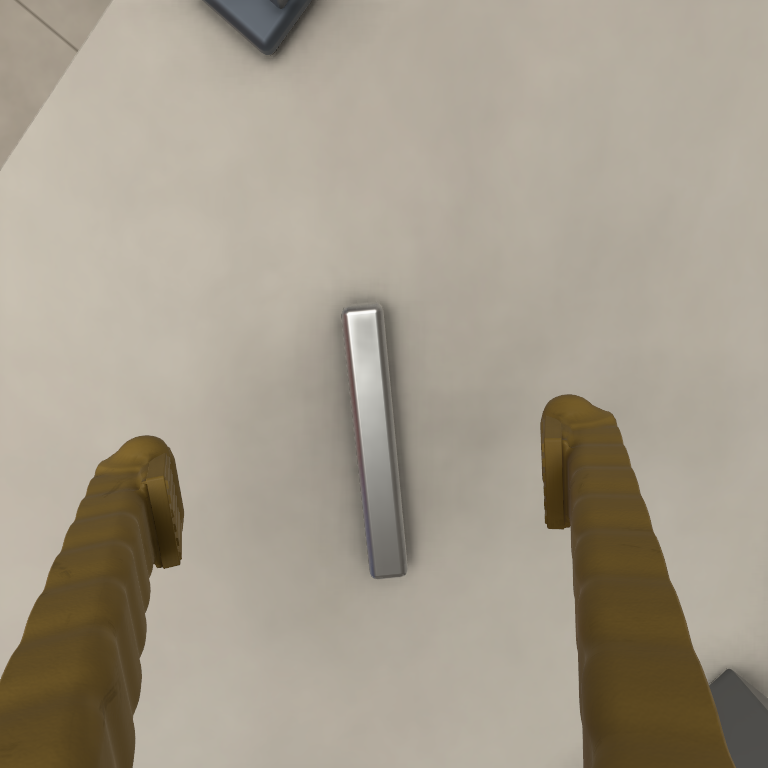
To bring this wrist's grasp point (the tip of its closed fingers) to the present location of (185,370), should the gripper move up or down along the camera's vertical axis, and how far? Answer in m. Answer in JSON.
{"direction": "up", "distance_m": 0.039}

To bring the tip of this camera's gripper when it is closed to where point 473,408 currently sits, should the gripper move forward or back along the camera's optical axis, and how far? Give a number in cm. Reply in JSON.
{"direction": "forward", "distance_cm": 12.3}

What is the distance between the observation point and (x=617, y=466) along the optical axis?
168 mm

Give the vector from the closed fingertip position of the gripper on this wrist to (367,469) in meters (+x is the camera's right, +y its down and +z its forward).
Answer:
(0.000, 0.019, 0.108)

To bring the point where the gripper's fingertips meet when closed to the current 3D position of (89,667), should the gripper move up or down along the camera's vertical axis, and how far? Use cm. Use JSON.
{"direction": "down", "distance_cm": 1.8}

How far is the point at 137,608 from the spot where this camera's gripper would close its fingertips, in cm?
10.6

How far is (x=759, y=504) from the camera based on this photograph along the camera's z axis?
1.225ft

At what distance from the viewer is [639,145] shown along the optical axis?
32.3 centimetres

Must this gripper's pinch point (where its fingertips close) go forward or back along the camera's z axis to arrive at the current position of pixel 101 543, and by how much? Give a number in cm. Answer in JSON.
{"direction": "back", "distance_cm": 8.2}

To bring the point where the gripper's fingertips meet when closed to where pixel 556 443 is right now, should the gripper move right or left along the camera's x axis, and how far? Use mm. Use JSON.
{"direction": "right", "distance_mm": 65}

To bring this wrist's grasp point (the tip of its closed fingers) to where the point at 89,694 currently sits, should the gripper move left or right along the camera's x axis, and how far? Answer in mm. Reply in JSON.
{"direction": "left", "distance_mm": 40}

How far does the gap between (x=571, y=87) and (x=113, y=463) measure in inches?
11.66

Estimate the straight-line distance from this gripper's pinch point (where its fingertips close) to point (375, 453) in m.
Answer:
0.107

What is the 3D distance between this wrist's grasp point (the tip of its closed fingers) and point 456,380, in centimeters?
13.4

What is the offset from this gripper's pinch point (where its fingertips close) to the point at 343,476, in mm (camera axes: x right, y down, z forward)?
(-16, 26, 130)

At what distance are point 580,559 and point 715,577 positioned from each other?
32.9cm

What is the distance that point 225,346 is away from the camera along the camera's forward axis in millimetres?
342

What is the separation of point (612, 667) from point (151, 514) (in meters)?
0.150

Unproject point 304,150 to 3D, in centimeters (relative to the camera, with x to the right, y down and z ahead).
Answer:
(-4.4, -12.9, 31.9)

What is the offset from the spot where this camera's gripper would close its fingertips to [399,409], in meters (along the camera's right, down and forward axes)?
(0.019, -0.016, 0.121)
